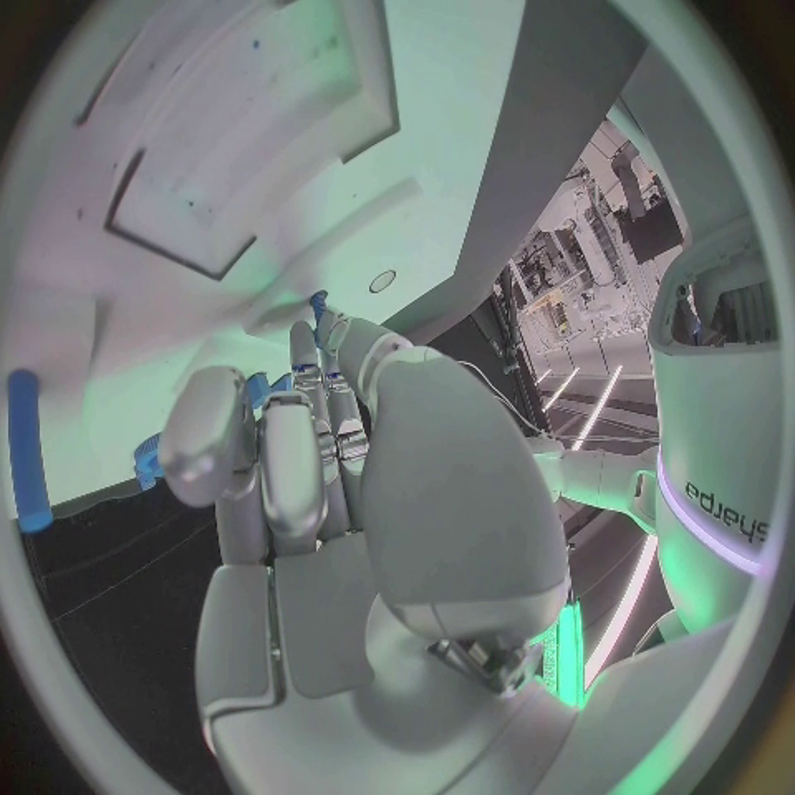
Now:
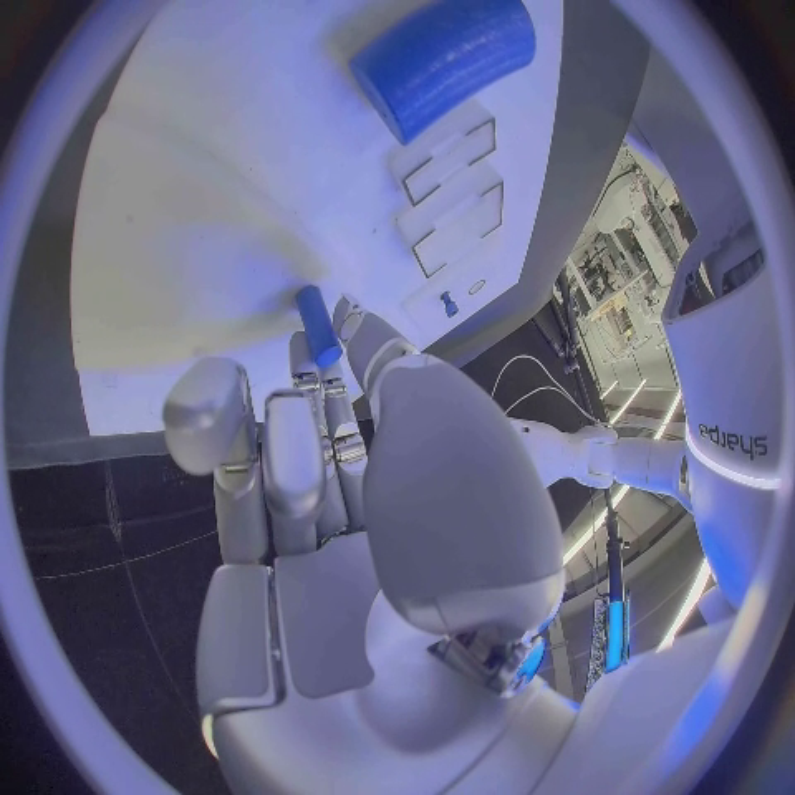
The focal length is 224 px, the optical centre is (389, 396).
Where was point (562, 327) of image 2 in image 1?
[502, 325]
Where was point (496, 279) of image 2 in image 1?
[418, 269]
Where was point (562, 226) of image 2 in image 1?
[520, 200]
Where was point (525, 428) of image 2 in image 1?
hidden
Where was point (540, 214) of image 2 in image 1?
[494, 167]
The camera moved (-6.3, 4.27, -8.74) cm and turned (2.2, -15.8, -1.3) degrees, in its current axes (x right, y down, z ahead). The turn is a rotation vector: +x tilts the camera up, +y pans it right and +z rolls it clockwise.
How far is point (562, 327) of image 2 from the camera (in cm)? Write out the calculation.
Match in image 1: (502, 325)
Lens distortion: too large to triangulate
Depth ≈ 65.1 cm
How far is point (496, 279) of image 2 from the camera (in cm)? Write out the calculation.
Match in image 1: (418, 269)
Lens distortion: too large to triangulate
Depth ≈ 26.1 cm
